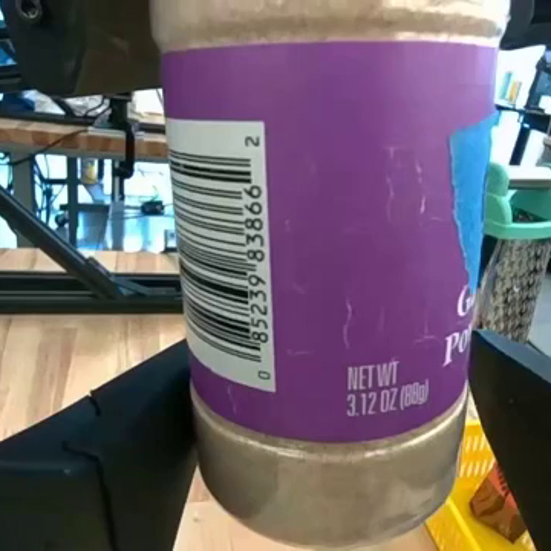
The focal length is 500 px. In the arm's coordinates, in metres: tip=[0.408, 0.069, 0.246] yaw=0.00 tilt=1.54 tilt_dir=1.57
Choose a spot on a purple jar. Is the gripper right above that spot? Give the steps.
Purple jar: at (332, 230)
Where the gripper would land: below the image
Gap right in the image ≈ -0.011 m
Gap up in the image ≈ -0.036 m, ignoring height (the point only appears above the landing spot because of the viewpoint)
Image right, in the arm's axes = (cos(yaw), sin(yaw)) = (cos(0.00), sin(0.00)) = (1.000, 0.000)
Image up, in the arm's axes = (-sin(yaw), cos(yaw)) = (0.000, 1.000)
Move = gap right × image right + gap up × image up = -0.011 × (1.000, 0.000) + (-0.036) × (0.000, 1.000) = (-0.011, -0.036) m
Target = tip + move = (0.408, 0.069) + (-0.011, -0.036) = (0.397, 0.033) m
Length of the move = √((-0.011)² + (-0.036)²) = 0.038 m
Lined up (within 0.02 m)? 0.038 ≥ 0.02, so no
